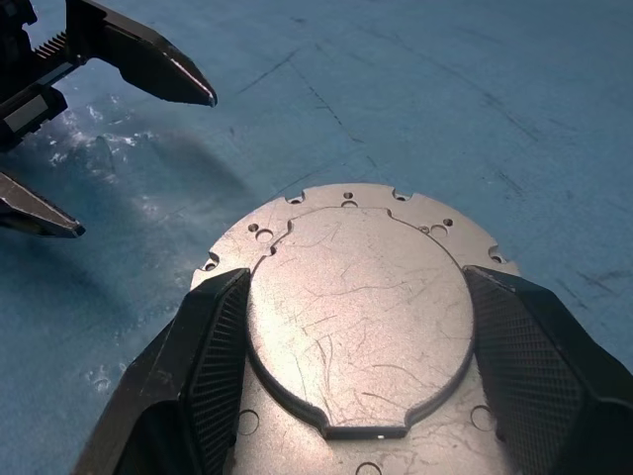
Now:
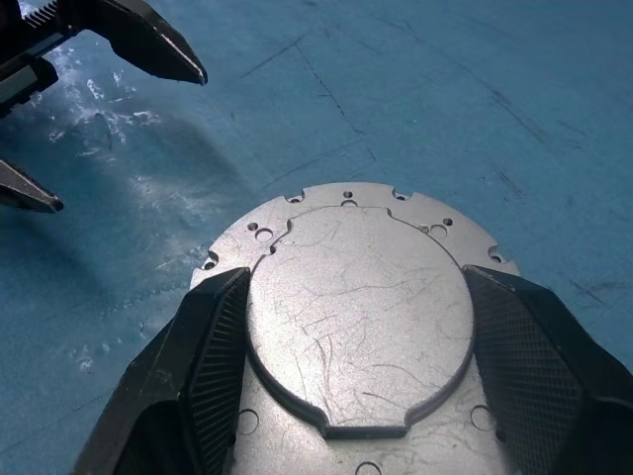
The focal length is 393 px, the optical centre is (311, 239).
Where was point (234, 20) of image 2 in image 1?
[227, 39]
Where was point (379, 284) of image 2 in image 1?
moved
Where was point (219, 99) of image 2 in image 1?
[217, 116]
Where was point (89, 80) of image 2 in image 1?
[88, 104]
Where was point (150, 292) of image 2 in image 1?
[164, 309]
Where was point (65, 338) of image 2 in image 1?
[81, 360]
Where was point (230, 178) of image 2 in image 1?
[235, 192]
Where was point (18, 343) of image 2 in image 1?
[33, 368]
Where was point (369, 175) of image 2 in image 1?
[371, 182]
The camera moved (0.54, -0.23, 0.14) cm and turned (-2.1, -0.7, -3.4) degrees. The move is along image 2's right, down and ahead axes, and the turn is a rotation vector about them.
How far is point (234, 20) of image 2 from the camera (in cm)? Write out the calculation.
Match in image 1: (227, 39)
Lens distortion: small
Without the rotation = (227, 39) rotated by (2.1, 0.7, 3.4) degrees = (243, 16)
Parallax in x = 243 - 234 = 9 px, too small to triangulate
Depth by eye ~ 26.4 cm
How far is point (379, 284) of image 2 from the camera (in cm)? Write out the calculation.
Match in image 1: it moved, so can't triangulate
Depth by eye ~ 9.8 cm
